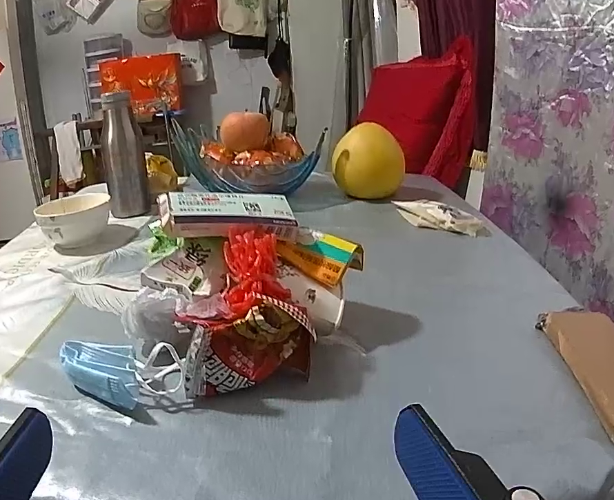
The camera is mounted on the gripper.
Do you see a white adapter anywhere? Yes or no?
no
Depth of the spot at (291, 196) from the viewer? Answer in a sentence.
I'd estimate 74.4 centimeters.
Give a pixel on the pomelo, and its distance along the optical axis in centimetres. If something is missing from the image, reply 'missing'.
(367, 161), 69.5 centimeters
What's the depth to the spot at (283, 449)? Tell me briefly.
25.1 centimeters or so.
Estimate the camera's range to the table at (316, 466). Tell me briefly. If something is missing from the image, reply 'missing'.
Somewhere near 24.0 centimeters.
